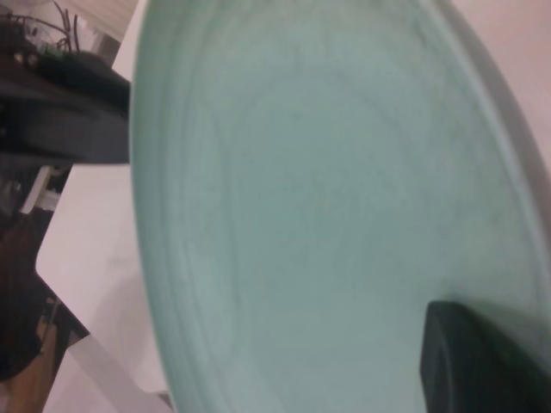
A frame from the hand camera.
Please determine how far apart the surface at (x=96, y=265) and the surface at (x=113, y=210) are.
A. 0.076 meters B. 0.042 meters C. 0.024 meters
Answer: A. 0.076 meters
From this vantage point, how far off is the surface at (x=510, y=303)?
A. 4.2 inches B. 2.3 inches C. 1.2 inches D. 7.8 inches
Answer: A. 4.2 inches
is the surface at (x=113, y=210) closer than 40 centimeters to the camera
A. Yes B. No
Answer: B. No
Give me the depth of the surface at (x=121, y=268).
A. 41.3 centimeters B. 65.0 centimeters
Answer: B. 65.0 centimeters
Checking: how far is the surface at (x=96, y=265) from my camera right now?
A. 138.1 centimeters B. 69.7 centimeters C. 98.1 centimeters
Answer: B. 69.7 centimeters
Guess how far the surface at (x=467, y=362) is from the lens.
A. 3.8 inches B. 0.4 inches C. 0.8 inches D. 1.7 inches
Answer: A. 3.8 inches
